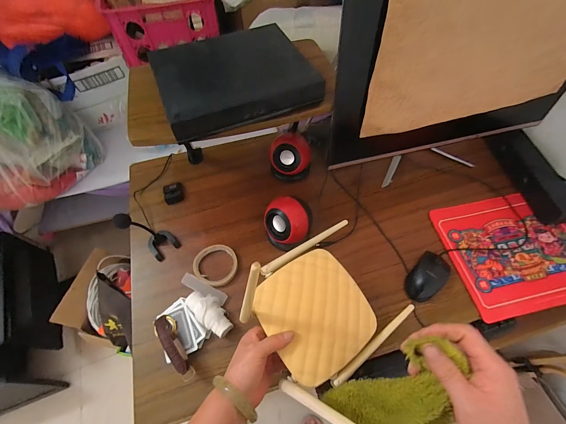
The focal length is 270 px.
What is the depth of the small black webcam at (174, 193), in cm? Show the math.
Edges: (173, 182), (173, 204)
Physical size across the line of sight ≈ 5.5 cm
Apparent size = 204 − 182 = 22 px
Distance from the camera = focal length × physical size / apparent size = 270 × 5.5 / 22 = 67.5 cm
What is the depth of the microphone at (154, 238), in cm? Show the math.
Edges: (113, 216), (164, 257)
Physical size across the line of sight ≈ 13.1 cm
Apparent size = √((164 − 113)² + (257 − 216)²) = 65 px
Distance from the camera = focal length × physical size / apparent size = 270 × 13.1 / 65 = 54.4 cm
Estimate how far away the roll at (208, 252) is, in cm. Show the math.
Edges: (192, 266), (238, 266)
Physical size across the line of sight ≈ 9.8 cm
Apparent size = 238 − 192 = 46 px
Distance from the camera = focal length × physical size / apparent size = 270 × 9.8 / 46 = 57.5 cm
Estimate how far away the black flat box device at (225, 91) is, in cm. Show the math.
Edges: (164, 113), (315, 69)
Physical size across the line of sight ≈ 27.9 cm
Apparent size = √((315 − 164)² + (113 − 69)²) = 157 px
Distance from the camera = focal length × physical size / apparent size = 270 × 27.9 / 157 = 48.0 cm
